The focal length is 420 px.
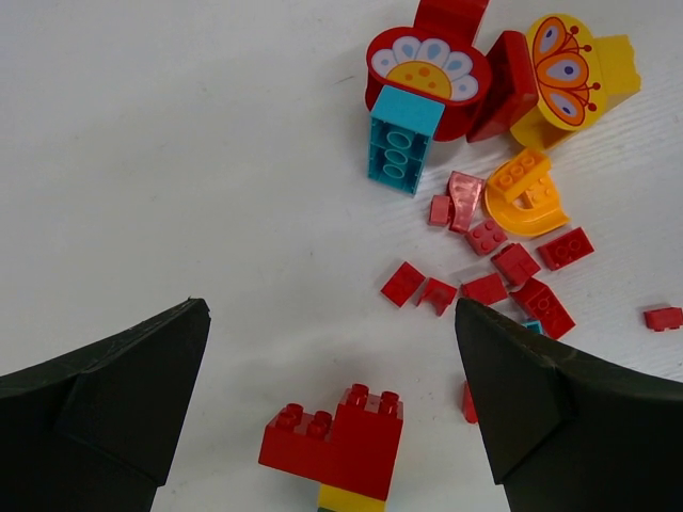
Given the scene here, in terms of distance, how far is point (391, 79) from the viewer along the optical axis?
0.20 metres

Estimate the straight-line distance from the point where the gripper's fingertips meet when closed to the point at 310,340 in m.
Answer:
0.12

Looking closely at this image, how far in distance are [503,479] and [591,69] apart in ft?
0.67

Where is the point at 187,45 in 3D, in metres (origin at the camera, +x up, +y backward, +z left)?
(0.148, -0.283, 0.108)

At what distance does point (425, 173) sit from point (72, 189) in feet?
0.80

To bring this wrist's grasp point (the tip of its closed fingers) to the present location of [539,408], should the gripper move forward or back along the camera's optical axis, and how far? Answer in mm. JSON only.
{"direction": "back", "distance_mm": 64}

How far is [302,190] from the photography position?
26.7cm

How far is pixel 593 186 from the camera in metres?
0.24

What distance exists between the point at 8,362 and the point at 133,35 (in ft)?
0.81

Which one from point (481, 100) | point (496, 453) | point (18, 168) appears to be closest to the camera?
point (496, 453)

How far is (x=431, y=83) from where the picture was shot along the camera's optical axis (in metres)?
0.20

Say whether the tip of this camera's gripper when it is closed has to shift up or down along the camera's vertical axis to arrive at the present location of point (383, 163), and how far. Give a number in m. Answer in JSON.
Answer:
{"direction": "up", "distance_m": 0.073}

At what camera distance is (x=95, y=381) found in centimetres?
8.5

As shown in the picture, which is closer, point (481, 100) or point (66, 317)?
point (481, 100)

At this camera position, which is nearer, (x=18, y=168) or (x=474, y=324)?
(x=474, y=324)

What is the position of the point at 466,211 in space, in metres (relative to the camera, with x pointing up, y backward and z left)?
(0.029, -0.238, -0.070)

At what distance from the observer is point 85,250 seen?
287mm

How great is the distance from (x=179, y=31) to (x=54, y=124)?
0.367ft

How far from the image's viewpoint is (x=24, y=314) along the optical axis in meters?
0.29

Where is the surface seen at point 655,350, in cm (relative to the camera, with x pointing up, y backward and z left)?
(-5.0, -23.3, -17.5)

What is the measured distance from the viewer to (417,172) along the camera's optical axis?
230mm

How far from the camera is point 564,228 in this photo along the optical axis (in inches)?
9.56

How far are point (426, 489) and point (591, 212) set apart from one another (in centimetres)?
19.0

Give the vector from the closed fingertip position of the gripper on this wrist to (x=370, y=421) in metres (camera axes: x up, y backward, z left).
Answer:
(-0.058, -0.044, -0.018)

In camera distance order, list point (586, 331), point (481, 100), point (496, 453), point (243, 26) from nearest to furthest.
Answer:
point (496, 453) < point (481, 100) < point (586, 331) < point (243, 26)

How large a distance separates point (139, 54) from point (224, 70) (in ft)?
0.21

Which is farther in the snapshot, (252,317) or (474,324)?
(252,317)
